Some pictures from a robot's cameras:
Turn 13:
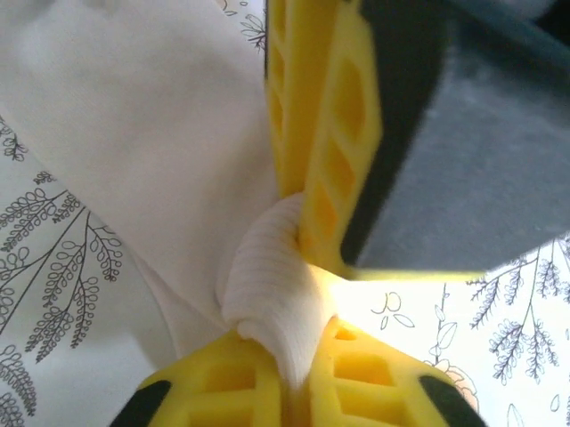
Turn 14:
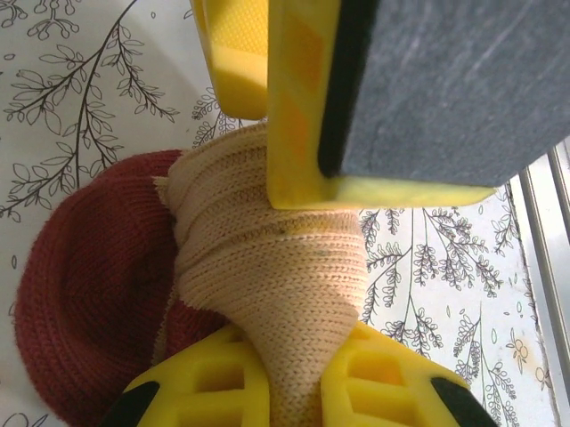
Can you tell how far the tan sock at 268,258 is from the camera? Around 3 inches.
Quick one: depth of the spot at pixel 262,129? I'd say 3 inches.
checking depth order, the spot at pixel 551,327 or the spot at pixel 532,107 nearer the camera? The spot at pixel 532,107, by the look of it.
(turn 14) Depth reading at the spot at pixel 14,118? I'd say 4 inches.
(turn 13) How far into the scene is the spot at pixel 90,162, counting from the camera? Estimated at 4 inches.
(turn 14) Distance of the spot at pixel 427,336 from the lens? It's 6 inches away.
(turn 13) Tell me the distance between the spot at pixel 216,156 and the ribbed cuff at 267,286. I'd say 2 inches.
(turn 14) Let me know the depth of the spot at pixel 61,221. Roughly 3 inches.
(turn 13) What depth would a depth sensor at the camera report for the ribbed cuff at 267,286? It's about 3 inches away.
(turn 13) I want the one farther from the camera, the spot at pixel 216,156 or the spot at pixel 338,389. The spot at pixel 216,156 is further away.
